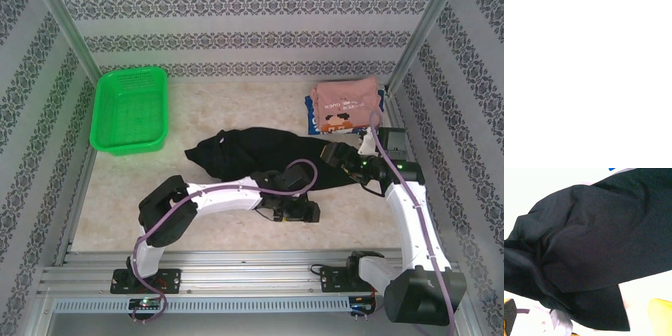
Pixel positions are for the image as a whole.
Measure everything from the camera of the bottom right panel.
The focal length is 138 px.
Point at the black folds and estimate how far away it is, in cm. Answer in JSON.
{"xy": [588, 245], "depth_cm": 31.3}
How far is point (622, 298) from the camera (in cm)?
26.4
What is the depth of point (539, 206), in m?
0.384
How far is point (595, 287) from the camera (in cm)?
29.8
